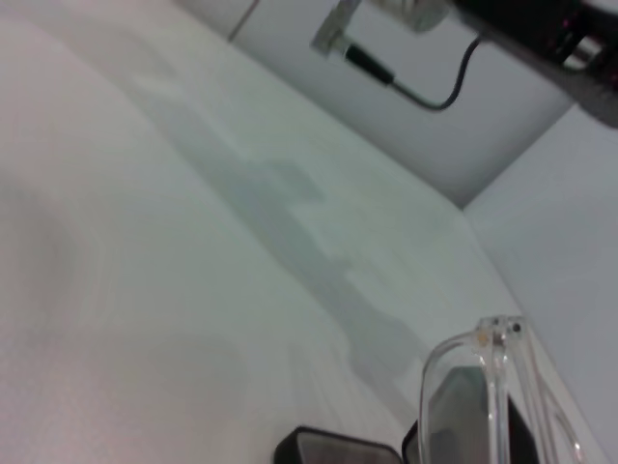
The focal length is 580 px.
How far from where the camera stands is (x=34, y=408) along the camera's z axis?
198 millimetres

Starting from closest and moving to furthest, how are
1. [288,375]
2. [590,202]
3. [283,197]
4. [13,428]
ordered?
[13,428], [288,375], [283,197], [590,202]

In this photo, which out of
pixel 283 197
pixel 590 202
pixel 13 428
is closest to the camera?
pixel 13 428

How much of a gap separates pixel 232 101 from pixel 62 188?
0.250 m

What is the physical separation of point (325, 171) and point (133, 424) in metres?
0.360

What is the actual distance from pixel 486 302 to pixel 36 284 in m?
0.435

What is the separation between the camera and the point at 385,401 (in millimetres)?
331

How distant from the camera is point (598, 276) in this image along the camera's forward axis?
55.9cm

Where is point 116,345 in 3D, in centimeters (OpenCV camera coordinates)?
(-8.0, 4.5, 23.6)

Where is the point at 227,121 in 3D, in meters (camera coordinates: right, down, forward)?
(-0.072, -0.092, 0.477)

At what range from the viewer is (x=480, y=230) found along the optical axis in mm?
705

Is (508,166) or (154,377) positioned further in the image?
(508,166)

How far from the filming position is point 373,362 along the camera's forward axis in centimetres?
35.1

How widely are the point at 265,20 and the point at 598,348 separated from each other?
1.492 ft

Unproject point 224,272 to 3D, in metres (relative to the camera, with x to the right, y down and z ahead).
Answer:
(-0.050, 0.021, 0.320)

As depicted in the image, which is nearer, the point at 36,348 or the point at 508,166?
the point at 36,348

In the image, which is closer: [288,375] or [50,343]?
[50,343]

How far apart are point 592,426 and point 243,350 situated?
376 mm

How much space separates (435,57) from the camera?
65.7cm

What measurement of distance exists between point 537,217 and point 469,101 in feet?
0.519

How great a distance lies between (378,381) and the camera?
340 mm

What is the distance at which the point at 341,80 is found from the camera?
661mm

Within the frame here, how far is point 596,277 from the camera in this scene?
22.07 inches
